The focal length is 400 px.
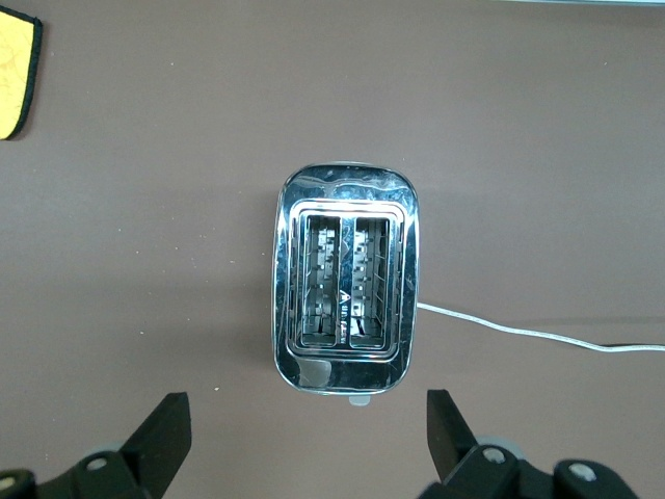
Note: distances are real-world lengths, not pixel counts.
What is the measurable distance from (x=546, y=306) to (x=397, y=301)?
1.023 feet

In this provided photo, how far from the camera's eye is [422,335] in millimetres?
610

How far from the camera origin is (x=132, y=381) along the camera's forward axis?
61.1 cm

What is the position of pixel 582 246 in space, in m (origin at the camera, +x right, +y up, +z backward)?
(0.376, 0.007, -0.607)

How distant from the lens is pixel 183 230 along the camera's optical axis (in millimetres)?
602

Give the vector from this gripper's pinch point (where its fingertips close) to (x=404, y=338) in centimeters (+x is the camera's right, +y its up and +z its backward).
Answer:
(8.6, -3.4, -26.8)

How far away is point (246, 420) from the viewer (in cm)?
61.4

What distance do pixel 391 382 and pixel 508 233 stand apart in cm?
31.5

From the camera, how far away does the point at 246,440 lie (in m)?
0.616

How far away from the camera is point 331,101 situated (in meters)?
0.596

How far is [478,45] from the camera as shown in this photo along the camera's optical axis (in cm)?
59.5

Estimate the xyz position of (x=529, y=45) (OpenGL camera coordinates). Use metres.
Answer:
(0.291, 0.308, -0.596)

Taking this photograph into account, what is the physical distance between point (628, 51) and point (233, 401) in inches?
31.35

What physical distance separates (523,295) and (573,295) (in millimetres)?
77

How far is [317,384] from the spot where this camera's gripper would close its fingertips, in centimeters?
28.0

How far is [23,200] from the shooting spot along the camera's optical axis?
0.598 metres

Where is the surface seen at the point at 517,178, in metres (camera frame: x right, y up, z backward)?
(0.275, 0.110, -0.602)

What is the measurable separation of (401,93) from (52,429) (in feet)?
2.422

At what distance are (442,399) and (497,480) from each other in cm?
4.0

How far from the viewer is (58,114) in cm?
59.4

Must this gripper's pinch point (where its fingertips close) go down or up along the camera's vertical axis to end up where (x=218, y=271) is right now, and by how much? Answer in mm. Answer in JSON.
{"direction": "up", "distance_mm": 29}

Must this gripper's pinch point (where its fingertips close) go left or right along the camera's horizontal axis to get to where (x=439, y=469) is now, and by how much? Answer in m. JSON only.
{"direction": "right", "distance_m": 0.046}
